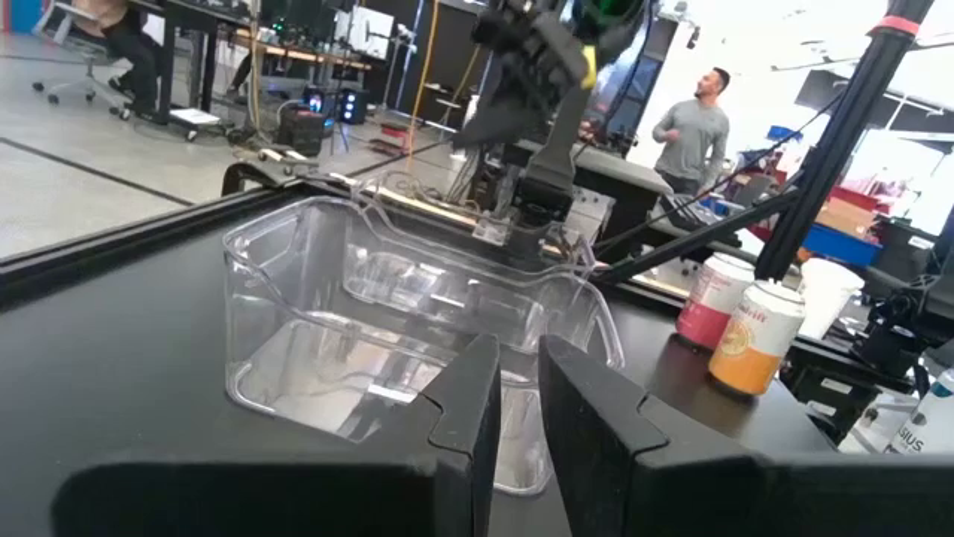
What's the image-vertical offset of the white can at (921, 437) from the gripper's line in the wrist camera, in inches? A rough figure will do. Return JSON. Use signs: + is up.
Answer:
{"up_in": -6}
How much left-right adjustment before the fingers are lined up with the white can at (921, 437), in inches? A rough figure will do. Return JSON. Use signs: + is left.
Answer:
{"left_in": -11}
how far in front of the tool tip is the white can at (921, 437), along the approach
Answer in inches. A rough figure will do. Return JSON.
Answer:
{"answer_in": 7}
